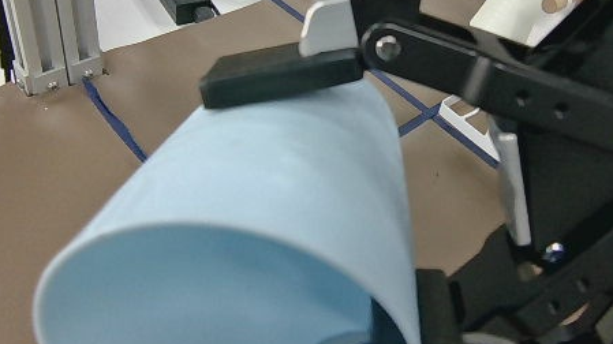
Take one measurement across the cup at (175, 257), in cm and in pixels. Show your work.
Actual span ≈ 8.3 cm
Endpoints: (40, 281), (409, 217)
Span in pixels = sqrt((409 - 40)^2 + (281 - 217)^2) = 375 px
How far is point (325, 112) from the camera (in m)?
0.163
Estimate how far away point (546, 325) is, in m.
0.154
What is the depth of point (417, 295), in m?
0.145
